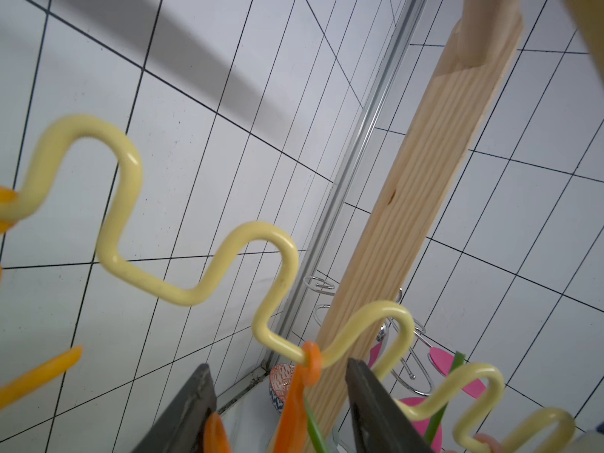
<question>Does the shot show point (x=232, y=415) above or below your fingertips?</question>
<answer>Below.</answer>
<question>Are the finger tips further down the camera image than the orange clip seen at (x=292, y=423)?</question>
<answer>No.</answer>
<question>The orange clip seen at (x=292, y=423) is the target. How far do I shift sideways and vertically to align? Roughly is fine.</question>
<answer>Right: 1 cm, down: 1 cm.</answer>
